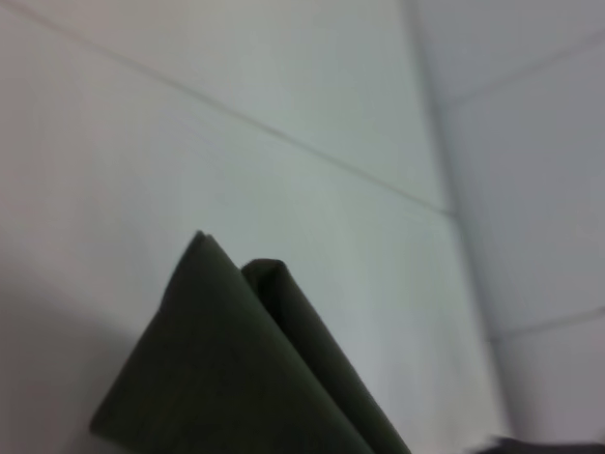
What is the distance between the camera and the spot at (438, 135)? Answer in centimeters. Somewhere near 102.3cm.
Which sits further from the lens, the spot at (480, 218) or the spot at (320, 136)? I think the spot at (480, 218).
distance from camera to the spot at (52, 69)? Answer in centimeters. It's about 40.1cm away.
What's the length of the vector from the spot at (603, 159) to the spot at (438, 135)? Answer in centimeters. Just about 24.3cm.
Depth check: is the spot at (490, 104) in front of the spot at (319, 3) from the camera's point of view? No
Would the spot at (603, 159) be more than 50cm from the camera in this shot? Yes
